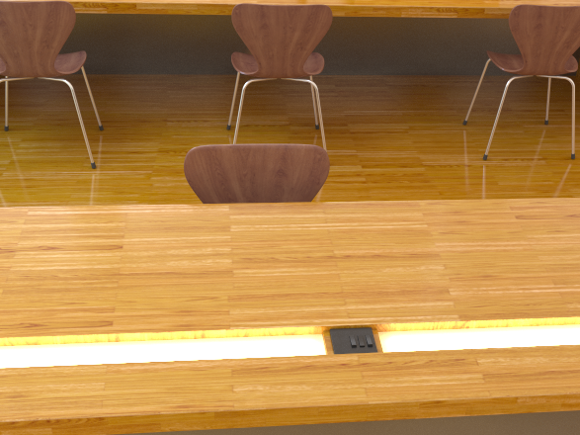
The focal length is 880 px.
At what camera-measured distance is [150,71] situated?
4.55 m

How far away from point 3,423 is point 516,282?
1136 mm

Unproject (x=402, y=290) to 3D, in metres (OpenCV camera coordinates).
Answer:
(0.25, 0.16, 1.96)

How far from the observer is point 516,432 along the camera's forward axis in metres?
1.74

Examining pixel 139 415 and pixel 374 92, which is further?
pixel 374 92

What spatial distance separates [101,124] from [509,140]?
73.1 inches

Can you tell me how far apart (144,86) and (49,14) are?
3.62ft

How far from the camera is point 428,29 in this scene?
455 cm

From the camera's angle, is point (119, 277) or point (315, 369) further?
point (119, 277)

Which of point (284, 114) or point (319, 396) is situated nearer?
point (319, 396)

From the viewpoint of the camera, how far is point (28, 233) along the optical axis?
2.12m

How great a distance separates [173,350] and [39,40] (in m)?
1.98

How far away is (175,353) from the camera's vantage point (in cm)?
179

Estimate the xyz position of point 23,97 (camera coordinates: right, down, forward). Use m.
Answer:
(-1.26, -0.57, 4.26)

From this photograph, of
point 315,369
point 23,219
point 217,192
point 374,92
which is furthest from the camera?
point 374,92

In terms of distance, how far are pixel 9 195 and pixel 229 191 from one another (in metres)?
1.41

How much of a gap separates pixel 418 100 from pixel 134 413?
3086 millimetres

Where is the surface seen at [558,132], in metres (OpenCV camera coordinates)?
(1.28, -0.40, 4.12)

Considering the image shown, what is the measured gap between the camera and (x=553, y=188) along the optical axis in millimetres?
3652

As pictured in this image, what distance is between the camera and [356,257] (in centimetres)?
207

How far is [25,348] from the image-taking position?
5.87 ft

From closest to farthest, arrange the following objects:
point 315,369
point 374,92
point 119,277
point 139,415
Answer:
point 139,415 < point 315,369 < point 119,277 < point 374,92

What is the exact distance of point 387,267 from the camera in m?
2.04
